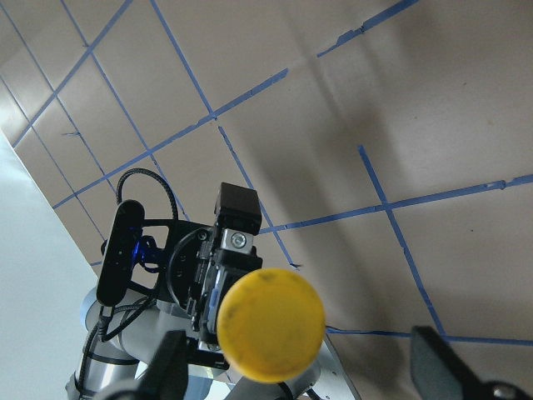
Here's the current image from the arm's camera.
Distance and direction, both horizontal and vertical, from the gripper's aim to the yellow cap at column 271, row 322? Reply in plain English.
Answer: The gripper is lined up with the yellow cap at column 271, row 322 once it moves 1.1 cm to the left and 0.9 cm up.
